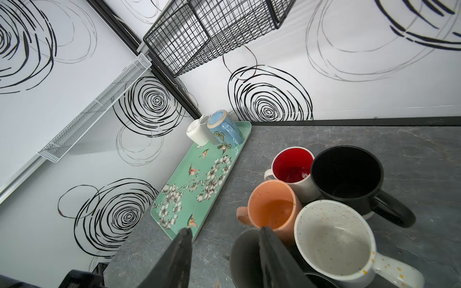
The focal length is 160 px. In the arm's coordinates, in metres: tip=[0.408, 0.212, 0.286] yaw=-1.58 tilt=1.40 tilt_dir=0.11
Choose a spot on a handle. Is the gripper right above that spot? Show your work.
Handle: at (389, 208)
Where the gripper would land: below the picture
Offset right in the picture ~ 0.124 m
Offset up in the picture ~ 0.063 m
Picture right, in the arm's axes = (cos(yaw), sin(yaw)) = (cos(-1.58), sin(-1.58)) = (-0.009, -1.000)
Picture up, in the arm's axes = (-sin(yaw), cos(yaw)) = (1.000, -0.009)
Move = offset right * picture right + offset up * picture up = 0.124 * (-0.009, -1.000) + 0.063 * (1.000, -0.009) = (0.062, -0.125) m
Target = tip + move = (0.408, 0.212) + (0.062, -0.125) = (0.470, 0.087) m
Length of the move = sqrt(0.062**2 + (-0.125)**2) = 0.140 m
Lined up (within 0.02 m)? 0.140 >= 0.02, so no
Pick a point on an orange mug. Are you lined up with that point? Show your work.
Orange mug: at (272, 209)
Where the gripper would land: below the picture
Offset right in the picture ~ -0.036 m
Offset up in the picture ~ 0.145 m
Picture right, in the arm's axes = (cos(yaw), sin(yaw)) = (cos(-1.58), sin(-1.58)) = (-0.009, -1.000)
Picture up, in the arm's axes = (-sin(yaw), cos(yaw)) = (1.000, -0.009)
Move = offset right * picture right + offset up * picture up = -0.036 * (-0.009, -1.000) + 0.145 * (1.000, -0.009) = (0.145, 0.035) m
Target = tip + move = (0.408, 0.212) + (0.145, 0.035) = (0.553, 0.247) m
Length of the move = sqrt(0.145**2 + 0.035**2) = 0.149 m
Lined up (within 0.02 m)? 0.149 >= 0.02, so no
